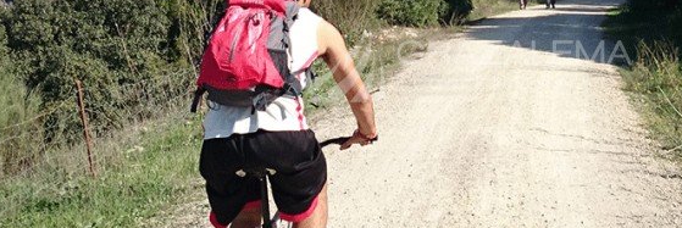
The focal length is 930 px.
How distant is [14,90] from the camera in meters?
12.8

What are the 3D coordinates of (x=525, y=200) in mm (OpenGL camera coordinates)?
(1320, -624, -6583)

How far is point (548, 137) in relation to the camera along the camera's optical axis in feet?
28.8

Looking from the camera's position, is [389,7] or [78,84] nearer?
[78,84]

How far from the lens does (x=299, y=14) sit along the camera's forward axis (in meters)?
3.34

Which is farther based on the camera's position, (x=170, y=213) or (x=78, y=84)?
(x=78, y=84)

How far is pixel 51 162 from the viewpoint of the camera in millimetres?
8623

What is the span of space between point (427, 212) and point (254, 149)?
130 inches

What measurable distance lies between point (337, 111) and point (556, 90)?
9.61 feet

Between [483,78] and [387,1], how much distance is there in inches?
299

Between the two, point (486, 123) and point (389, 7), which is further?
point (389, 7)

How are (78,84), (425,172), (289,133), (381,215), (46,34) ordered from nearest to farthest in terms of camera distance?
1. (289,133)
2. (381,215)
3. (425,172)
4. (78,84)
5. (46,34)

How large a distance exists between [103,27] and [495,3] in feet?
49.7

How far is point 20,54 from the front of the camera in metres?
18.7

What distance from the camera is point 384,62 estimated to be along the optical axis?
49.4ft

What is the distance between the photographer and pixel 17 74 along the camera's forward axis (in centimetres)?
1631

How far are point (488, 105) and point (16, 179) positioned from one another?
16.5 ft

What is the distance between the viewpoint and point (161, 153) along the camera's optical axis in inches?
342

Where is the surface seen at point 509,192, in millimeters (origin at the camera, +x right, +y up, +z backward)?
(1247, -582, -6816)

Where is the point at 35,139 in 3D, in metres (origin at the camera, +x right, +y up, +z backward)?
(-3.31, -0.27, -10.77)

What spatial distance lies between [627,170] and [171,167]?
3763 mm

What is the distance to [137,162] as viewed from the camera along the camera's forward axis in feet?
27.4

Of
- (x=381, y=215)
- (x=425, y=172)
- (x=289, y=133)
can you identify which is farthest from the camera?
(x=425, y=172)
